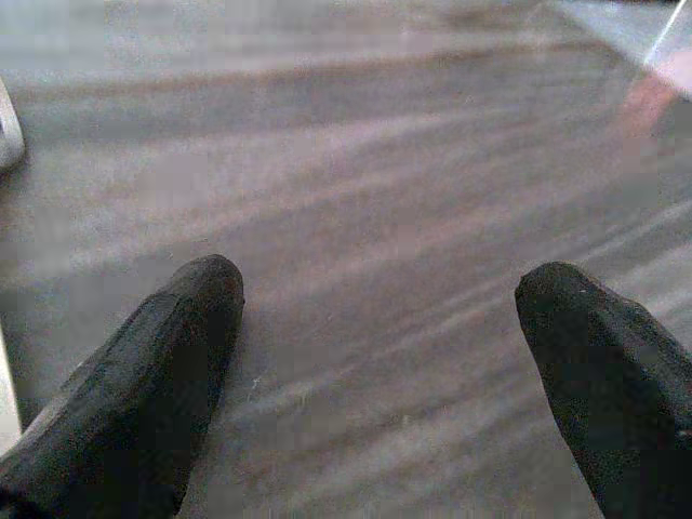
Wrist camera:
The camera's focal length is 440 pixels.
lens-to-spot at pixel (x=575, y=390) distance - 7.9 centimetres.
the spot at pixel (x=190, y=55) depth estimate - 18.2 centimetres.
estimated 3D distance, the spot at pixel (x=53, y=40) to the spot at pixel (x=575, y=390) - 21.4 centimetres.
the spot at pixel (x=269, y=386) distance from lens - 9.3 centimetres.
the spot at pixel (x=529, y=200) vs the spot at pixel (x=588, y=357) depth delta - 7.5 centimetres.
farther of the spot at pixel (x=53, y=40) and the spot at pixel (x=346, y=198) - The spot at pixel (x=53, y=40).
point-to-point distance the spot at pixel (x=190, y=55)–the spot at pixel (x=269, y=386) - 15.0 centimetres.
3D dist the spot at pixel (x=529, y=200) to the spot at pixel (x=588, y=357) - 8.6 centimetres.
